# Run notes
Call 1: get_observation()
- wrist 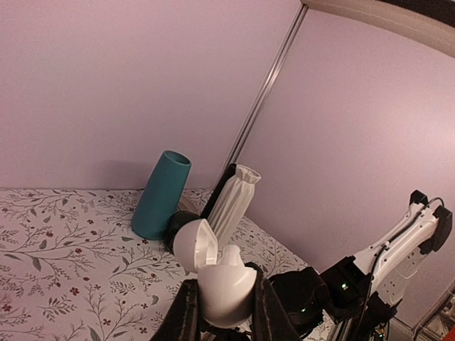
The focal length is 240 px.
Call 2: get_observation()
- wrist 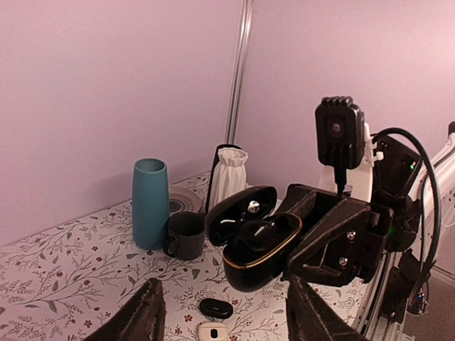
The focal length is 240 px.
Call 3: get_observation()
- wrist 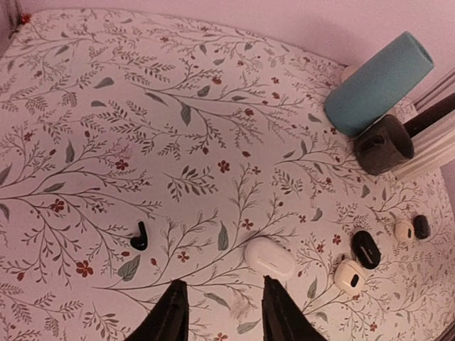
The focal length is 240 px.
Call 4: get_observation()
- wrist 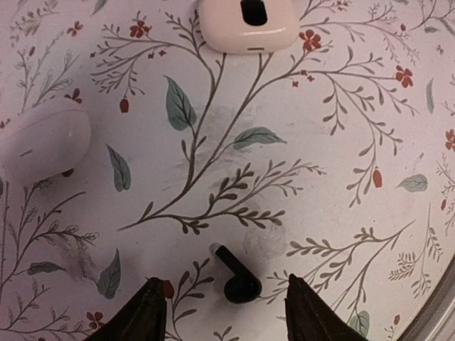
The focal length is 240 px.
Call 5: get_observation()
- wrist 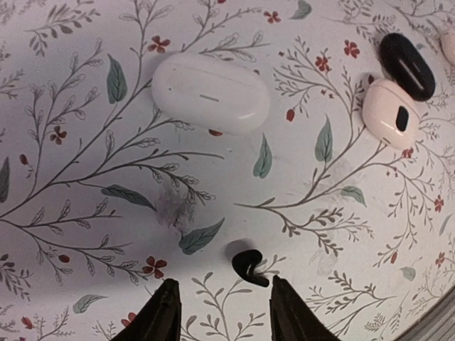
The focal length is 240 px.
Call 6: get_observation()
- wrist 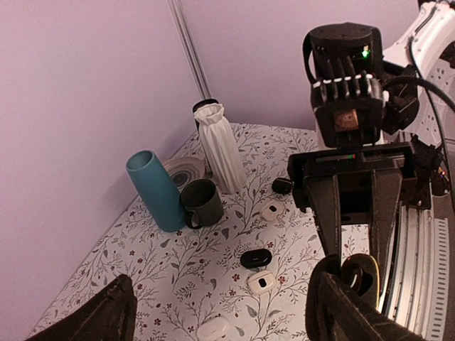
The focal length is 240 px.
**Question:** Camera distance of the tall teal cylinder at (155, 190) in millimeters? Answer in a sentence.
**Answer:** That's 516 millimetres.

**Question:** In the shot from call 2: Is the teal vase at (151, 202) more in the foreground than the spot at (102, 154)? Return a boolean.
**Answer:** true

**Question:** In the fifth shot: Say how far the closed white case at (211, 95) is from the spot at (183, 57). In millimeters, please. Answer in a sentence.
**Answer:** I'd say 27 millimetres.

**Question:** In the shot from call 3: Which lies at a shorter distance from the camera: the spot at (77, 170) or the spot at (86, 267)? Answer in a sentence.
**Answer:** The spot at (86, 267) is closer to the camera.

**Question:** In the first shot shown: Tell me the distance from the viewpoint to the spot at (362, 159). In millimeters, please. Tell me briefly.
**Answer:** Depth: 749 millimetres.

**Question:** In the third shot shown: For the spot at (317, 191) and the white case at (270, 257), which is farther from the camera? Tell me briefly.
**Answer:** The spot at (317, 191).

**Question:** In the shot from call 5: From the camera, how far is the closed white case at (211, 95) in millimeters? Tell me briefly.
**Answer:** 119 millimetres or so.

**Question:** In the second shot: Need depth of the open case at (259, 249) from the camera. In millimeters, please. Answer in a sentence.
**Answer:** Its depth is about 111 millimetres.

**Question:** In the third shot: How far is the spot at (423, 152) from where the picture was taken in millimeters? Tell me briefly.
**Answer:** About 362 millimetres from the camera.

